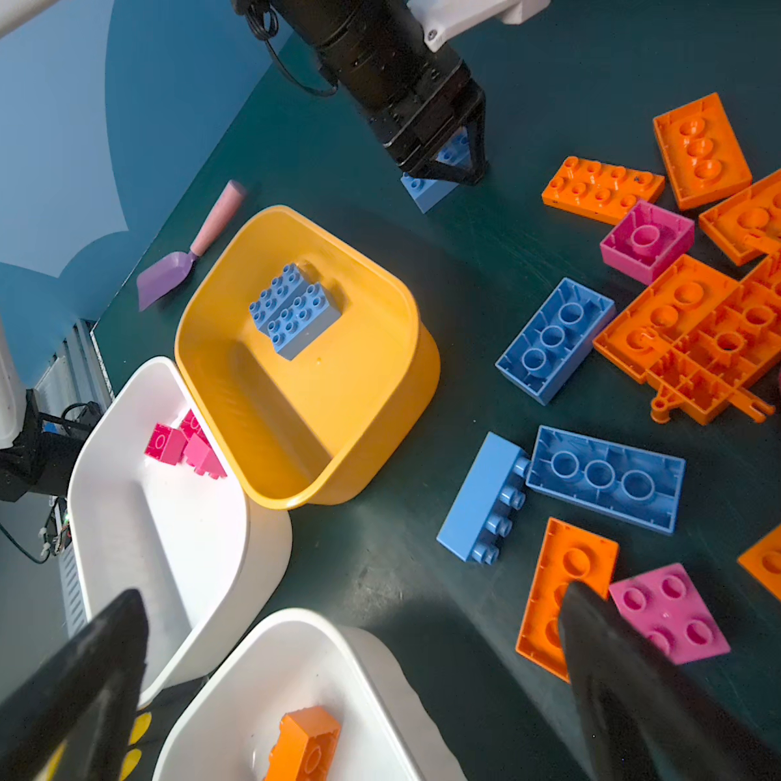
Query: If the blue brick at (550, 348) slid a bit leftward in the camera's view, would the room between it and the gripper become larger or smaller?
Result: smaller
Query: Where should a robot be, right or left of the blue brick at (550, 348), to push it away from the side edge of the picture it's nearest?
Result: right
